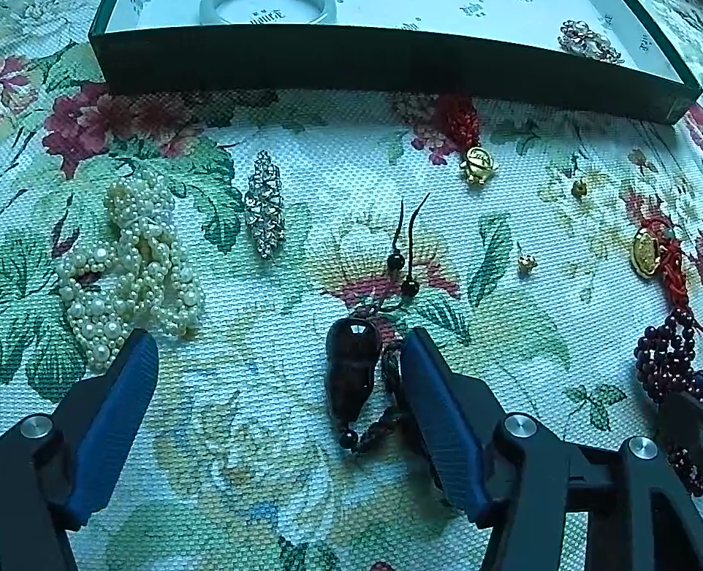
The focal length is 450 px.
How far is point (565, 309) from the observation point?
0.161 meters

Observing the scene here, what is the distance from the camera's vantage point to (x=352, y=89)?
0.602ft

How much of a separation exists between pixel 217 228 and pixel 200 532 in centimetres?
10.1

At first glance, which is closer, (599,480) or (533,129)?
(599,480)

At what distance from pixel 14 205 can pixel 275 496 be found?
0.470ft

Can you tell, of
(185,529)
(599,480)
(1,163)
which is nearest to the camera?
(599,480)

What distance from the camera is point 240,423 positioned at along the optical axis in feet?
0.419

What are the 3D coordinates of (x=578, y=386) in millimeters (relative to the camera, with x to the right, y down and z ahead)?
(85, 39, 150)

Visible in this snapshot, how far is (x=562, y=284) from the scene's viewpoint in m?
0.165

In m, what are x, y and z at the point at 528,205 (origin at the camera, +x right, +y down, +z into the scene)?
(0.075, -0.031, 0.176)

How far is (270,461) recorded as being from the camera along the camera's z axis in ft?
0.411

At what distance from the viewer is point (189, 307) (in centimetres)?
13.2

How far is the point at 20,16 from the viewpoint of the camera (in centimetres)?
17.7

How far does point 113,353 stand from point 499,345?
0.127 m

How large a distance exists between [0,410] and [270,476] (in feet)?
0.300

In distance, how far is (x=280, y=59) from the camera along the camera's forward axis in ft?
0.526

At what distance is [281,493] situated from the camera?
0.123 meters

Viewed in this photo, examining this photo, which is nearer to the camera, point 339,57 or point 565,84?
point 339,57

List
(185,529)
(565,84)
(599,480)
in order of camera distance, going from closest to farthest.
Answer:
1. (599,480)
2. (185,529)
3. (565,84)

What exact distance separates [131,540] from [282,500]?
0.048m

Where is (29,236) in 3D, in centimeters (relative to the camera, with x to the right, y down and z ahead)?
(-11.8, -1.5, 13.5)

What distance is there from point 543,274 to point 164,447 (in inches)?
5.76

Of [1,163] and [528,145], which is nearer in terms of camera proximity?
[1,163]
